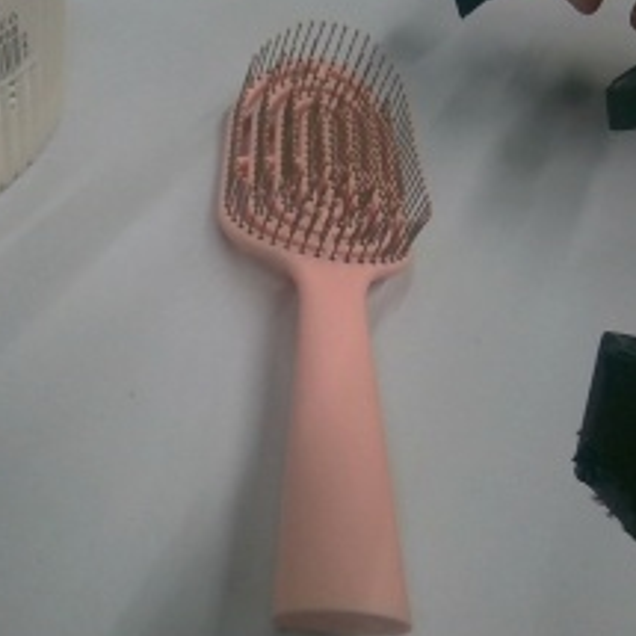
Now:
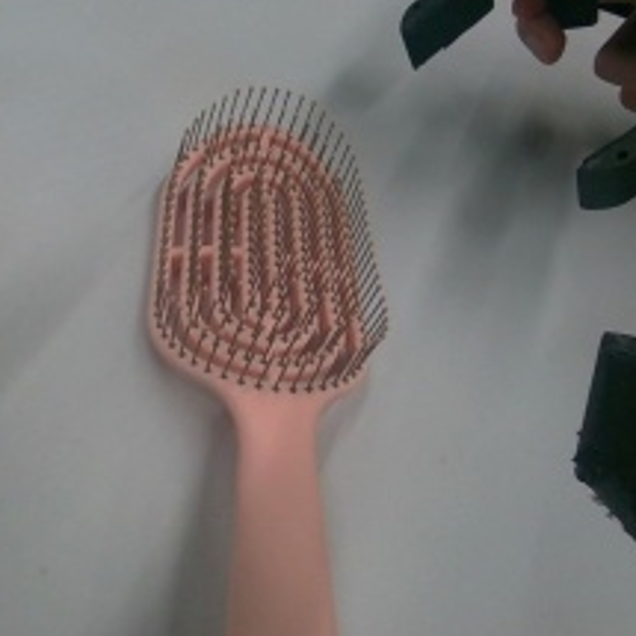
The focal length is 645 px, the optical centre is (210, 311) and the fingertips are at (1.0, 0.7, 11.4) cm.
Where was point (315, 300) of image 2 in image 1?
[365, 199]
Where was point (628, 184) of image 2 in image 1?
out of view
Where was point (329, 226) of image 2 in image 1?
[378, 145]
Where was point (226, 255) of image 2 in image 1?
[287, 163]
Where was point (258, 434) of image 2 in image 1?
[316, 291]
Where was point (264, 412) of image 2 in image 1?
[322, 277]
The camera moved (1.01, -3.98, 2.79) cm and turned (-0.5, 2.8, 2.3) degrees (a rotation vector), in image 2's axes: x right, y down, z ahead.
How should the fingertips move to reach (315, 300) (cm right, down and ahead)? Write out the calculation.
Same point in image 1: (365, 199)
Lens distortion: small
With the camera's turn undone = (365, 199) rotated by (0.5, -2.8, -2.3) degrees = (328, 189)
Disparity in y = 189 - 300 = -111 px
Pixels from centre = 189 - 311 = -122 px
Depth = (focal length · move down - pixels from centre · move ahead) / disparity = (645 · (-3.98) - (-122) · 2.79) / (-111) = (-2567.1 - (-340.38)) / (-111) = -2226.72 / (-111) = 20.1 cm
Right of the camera = (x - centre x) · depth / focal length = (315 - 210) · 20.1 / 645 = 3.3 cm
Down from the camera = (y - centre y) · depth / focal length = (300 - 311) · 20.1 / 645 = -0.3 cm
From the fingertips = (right, down, depth) - fingertips = (3.3, -0.3, 20.1) - (1.0, 0.7, 11.4) = (2.3, -1.0, 8.7) cm
Would the fingertips close on that exact spot? no
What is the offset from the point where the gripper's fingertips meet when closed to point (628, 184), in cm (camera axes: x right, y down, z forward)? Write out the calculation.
Same point in image 1: out of view, so can't triangulate
Depth by eye ≈ 19.4 cm
Right of the camera = (x - centre x) · depth / focal length = (628 - 210) · 19.4 / 645 = 12.6 cm
Down from the camera = (y - centre y) · depth / focal length = (184 - 311) · 19.4 / 645 = -3.8 cm
From the fingertips = (right, down, depth) - fingertips = (12.6, -3.8, 19.4) - (1.0, 0.7, 11.4) = (11.6, -4.5, 8.0) cm
Would the fingertips close on that exact spot? no
